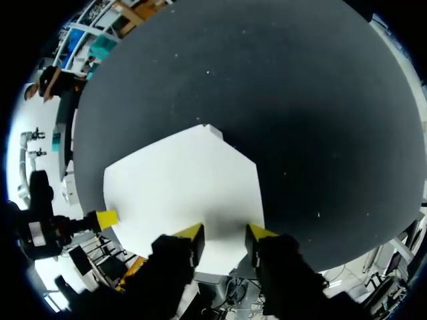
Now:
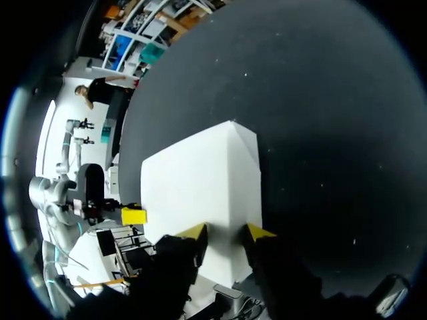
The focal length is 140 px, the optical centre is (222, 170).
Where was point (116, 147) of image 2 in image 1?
[68, 153]
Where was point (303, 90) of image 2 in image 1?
[266, 91]
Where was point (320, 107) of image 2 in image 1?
[281, 107]
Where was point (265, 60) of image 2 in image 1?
[228, 58]
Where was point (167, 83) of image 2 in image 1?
[120, 79]
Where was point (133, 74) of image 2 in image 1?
[81, 70]
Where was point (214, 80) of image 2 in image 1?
[174, 77]
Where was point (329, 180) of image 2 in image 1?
[291, 169]
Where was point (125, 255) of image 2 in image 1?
[100, 268]
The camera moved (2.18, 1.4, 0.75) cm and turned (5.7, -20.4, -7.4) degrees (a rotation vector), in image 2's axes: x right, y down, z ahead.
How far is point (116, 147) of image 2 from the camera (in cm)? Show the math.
Same point in image 1: (68, 153)
Lens distortion: too large to triangulate
Depth by eye: about 101.2 cm
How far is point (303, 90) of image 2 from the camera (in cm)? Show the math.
Same point in image 1: (266, 91)
Lens distortion: too large to triangulate
Depth by eye: about 10.6 cm
